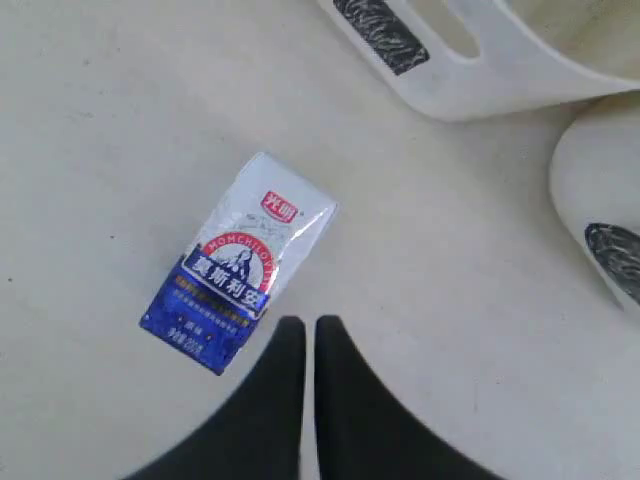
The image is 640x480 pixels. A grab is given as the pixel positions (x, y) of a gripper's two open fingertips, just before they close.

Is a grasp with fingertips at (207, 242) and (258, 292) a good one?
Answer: No

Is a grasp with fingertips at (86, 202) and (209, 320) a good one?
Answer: No

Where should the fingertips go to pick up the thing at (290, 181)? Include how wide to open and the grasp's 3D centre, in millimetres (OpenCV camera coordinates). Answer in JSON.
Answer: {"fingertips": [[184, 216], [297, 294]], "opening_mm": 72, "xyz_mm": [-40, 19, 257]}

